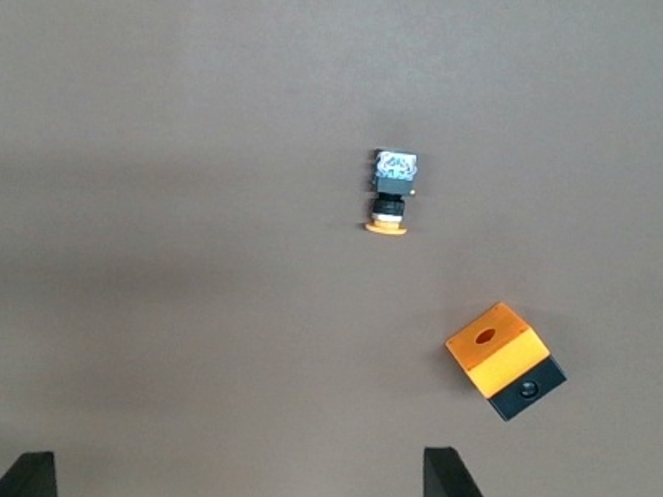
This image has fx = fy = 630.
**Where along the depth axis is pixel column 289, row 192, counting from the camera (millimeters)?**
597 millimeters

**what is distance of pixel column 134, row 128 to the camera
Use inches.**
22.3 inches

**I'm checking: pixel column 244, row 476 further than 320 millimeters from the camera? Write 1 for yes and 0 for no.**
1

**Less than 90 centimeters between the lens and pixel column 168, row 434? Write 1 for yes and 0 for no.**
1

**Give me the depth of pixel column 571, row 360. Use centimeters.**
67.1 centimeters

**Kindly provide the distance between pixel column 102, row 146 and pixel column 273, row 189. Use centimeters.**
16.6 centimeters

